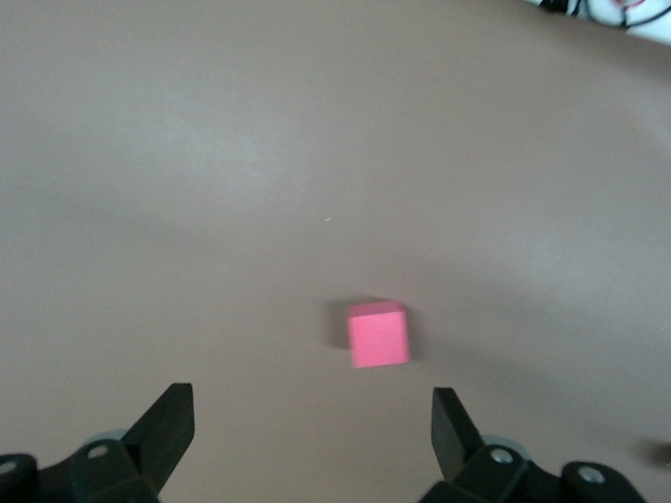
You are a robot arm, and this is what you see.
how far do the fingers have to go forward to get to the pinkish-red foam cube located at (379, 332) 0.287 metres
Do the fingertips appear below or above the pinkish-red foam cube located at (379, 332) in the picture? below
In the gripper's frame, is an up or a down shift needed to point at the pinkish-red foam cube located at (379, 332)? down
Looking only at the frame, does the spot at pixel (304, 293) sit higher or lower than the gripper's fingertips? higher
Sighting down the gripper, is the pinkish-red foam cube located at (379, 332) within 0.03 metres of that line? nope
